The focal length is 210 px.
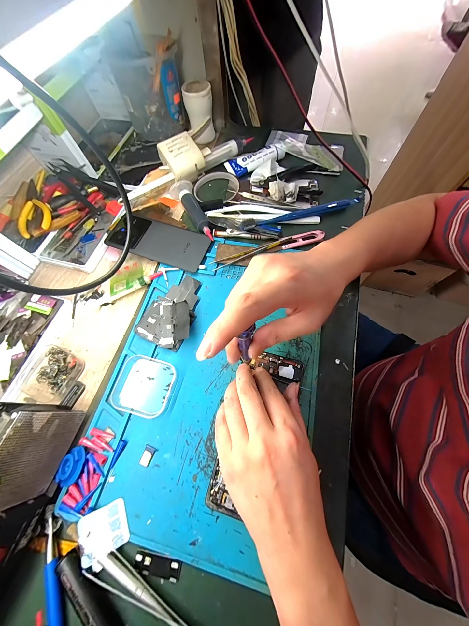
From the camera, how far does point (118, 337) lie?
296mm

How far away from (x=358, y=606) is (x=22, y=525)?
3.748ft

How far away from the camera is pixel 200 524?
0.208m

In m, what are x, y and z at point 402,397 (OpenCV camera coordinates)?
(0.226, 0.113, 0.285)

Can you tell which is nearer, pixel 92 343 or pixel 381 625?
pixel 92 343

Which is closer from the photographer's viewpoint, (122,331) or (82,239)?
(122,331)

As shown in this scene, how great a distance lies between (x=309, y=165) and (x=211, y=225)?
22.0 cm

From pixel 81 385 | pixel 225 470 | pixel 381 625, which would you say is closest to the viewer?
pixel 225 470

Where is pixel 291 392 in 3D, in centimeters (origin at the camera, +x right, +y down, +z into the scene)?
(5.8, 8.1, 21.6)

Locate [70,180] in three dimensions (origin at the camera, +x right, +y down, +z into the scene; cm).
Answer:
(-29.3, -23.6, 37.8)

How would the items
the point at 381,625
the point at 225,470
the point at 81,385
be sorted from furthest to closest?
1. the point at 381,625
2. the point at 81,385
3. the point at 225,470

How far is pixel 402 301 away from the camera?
107.2 centimetres

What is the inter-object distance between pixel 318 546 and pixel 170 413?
0.174m

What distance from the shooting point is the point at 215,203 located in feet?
1.154

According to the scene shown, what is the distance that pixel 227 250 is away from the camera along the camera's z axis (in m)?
0.329

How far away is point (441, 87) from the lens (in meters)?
0.689

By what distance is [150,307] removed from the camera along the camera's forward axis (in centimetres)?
29.6

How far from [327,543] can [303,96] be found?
2.692ft

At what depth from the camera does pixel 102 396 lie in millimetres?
259

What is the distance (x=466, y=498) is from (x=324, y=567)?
138 millimetres

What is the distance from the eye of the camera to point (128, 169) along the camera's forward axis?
410 millimetres

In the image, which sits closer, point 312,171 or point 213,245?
point 213,245

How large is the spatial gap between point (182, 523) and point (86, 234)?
0.432 m
